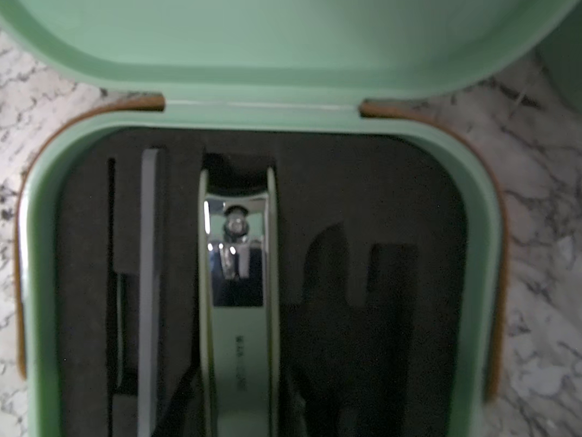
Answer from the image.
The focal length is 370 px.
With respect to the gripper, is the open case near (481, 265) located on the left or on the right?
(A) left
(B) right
(B)
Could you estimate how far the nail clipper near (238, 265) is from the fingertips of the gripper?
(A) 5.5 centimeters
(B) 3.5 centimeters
(B)
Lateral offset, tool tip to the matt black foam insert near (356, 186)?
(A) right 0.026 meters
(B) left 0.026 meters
(A)
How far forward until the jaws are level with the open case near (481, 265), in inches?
0.4 inches
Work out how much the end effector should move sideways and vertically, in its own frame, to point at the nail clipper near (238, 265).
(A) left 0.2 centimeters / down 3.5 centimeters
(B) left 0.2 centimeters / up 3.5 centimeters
(B)
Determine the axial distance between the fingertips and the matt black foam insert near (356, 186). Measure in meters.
0.018 meters
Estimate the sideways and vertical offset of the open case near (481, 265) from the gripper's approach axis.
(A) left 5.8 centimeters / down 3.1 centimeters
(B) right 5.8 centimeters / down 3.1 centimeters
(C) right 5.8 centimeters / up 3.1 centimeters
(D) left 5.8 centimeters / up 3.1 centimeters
(C)
